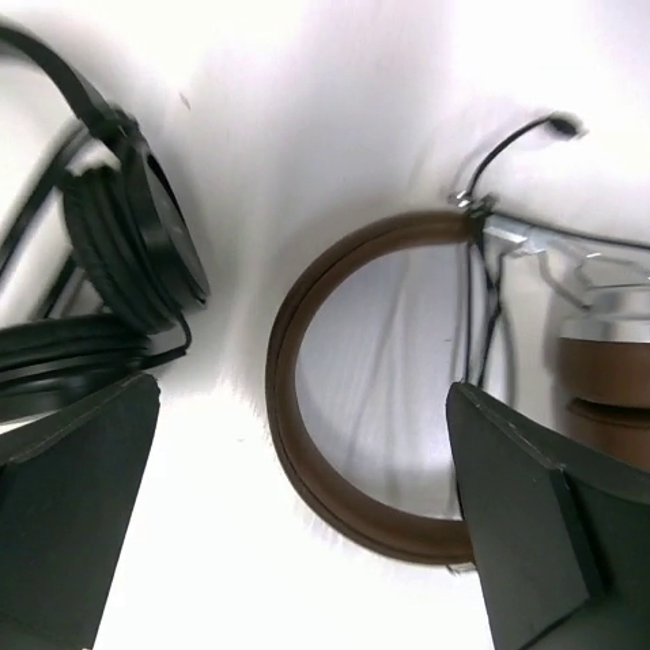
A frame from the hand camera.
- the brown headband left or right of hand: Right.
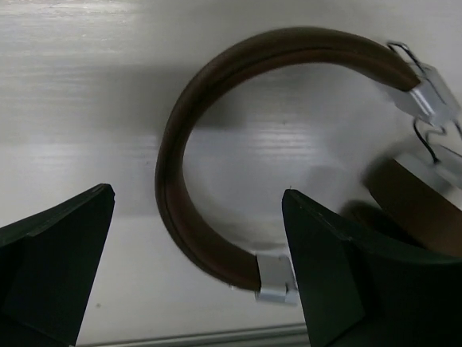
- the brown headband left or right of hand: Right.
